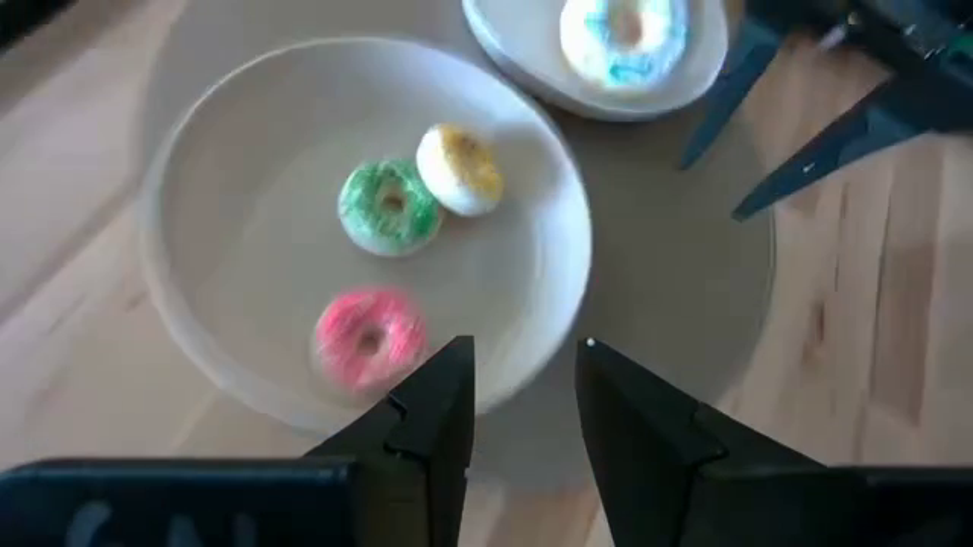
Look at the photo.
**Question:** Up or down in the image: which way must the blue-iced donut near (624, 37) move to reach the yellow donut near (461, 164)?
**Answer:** down

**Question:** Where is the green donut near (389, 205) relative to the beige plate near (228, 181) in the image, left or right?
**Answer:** right

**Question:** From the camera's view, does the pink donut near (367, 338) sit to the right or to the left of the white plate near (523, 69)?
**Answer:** left

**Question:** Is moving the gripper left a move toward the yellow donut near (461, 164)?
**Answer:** yes

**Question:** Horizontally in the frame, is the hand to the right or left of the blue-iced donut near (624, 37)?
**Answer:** left

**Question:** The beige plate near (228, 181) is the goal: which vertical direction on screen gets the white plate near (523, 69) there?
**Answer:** down

